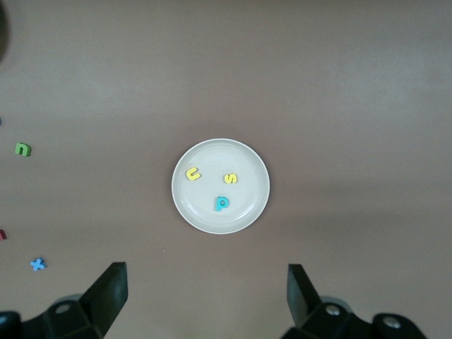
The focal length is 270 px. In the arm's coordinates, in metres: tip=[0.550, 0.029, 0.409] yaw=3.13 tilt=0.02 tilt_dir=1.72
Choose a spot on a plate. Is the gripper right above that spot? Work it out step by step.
Plate: at (220, 183)
Spot straight below the gripper: (219, 173)
Gap right in the picture: about 0.001 m
Gap up in the picture: about -0.023 m
Picture right, in the arm's axes = (cos(yaw), sin(yaw)) = (cos(3.13), sin(3.13)) = (-1.000, 0.012)
Picture up, in the arm's axes = (-sin(yaw), cos(yaw)) = (-0.012, -1.000)
Move = gap right * picture right + gap up * picture up = 0.001 * (-1.000, 0.012) + (-0.023) * (-0.012, -1.000) = (-0.001, 0.023) m
Goal = tip + move = (0.550, 0.029) + (-0.001, 0.023) = (0.549, 0.052) m
Distance to move = sqrt((-0.001)^2 + 0.023^2) = 0.023 m
Lined up (within 0.02 m)? 0.023 >= 0.02, so no
